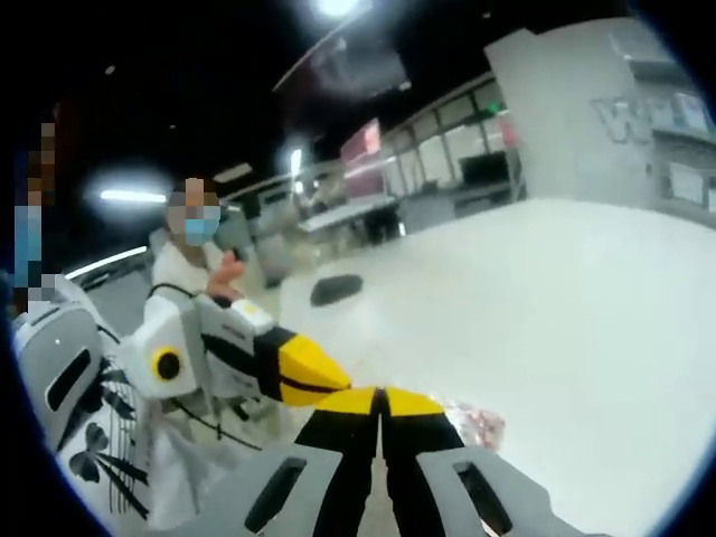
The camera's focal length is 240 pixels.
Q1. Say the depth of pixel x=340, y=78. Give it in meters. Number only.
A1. 0.537

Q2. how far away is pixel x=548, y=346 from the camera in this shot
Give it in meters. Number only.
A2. 0.174

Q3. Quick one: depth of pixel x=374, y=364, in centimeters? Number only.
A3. 23.3

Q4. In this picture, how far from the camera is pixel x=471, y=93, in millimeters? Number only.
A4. 2776

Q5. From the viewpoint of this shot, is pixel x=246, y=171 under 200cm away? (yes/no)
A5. No.

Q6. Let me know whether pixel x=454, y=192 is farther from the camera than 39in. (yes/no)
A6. Yes.

